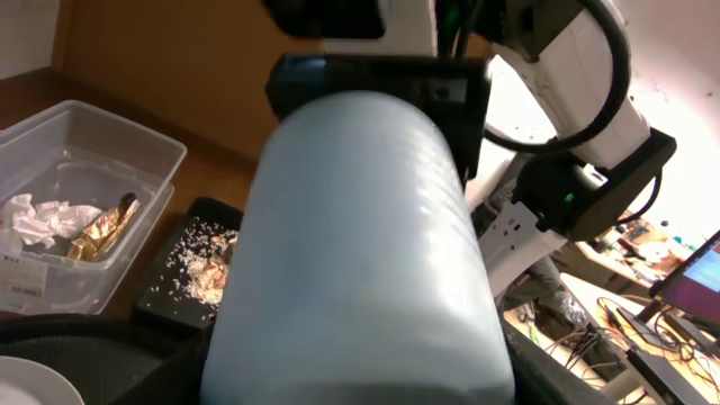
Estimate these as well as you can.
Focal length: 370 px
Q: Guess how far pixel <72, 356> is from the lens. Answer in meters.
A: I'd estimate 0.388 m.
Q: Checking: how far is pixel <522, 192> from my camera right now? Answer in meters.
A: The depth is 0.416 m.
Q: Pixel <511, 249> and pixel <446, 331>: which of them is farther from the lens?
A: Pixel <511, 249> is the more distant one.
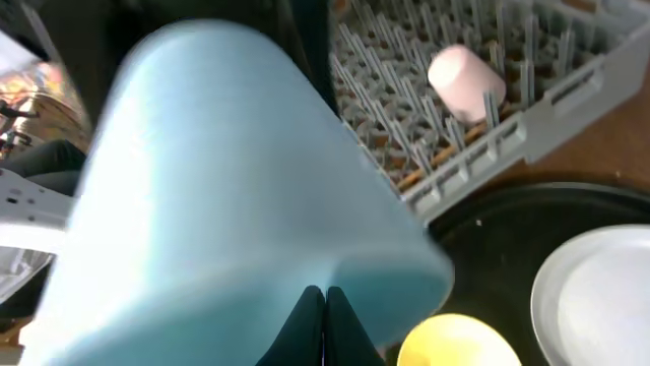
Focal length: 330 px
Q: Guess how far pixel <302, 323> is from the lens. Answer in meters.
A: I'd estimate 0.070 m.
Q: Checking: how far is pixel <438, 184> from my camera right now? Answer in meters.
A: The depth is 0.397 m.
Q: Pixel <539, 38> and pixel <640, 141>: which of them is farther from the lens?
A: Pixel <539, 38> is the more distant one.
